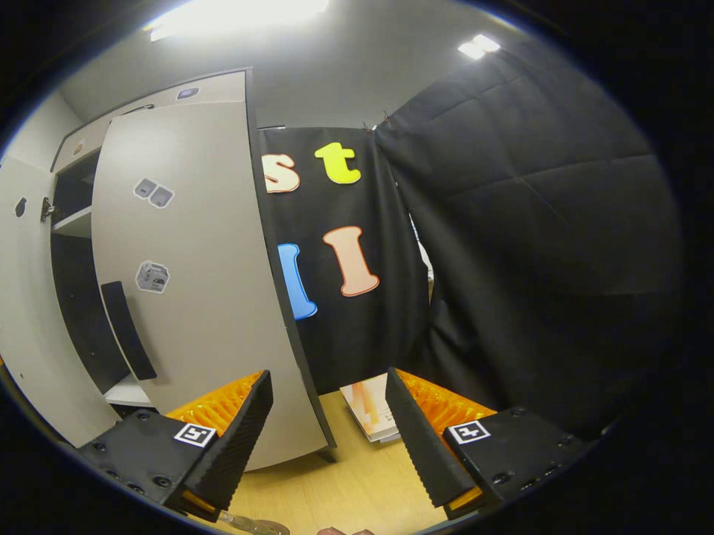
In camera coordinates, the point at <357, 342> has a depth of 92.0 cm.
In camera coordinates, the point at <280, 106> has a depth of 96.3 cm.
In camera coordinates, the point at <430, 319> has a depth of 105.1 cm.
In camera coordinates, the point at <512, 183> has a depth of 54.4 cm.
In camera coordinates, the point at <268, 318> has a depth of 30.8 cm.
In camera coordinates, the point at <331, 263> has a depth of 91.2 cm.
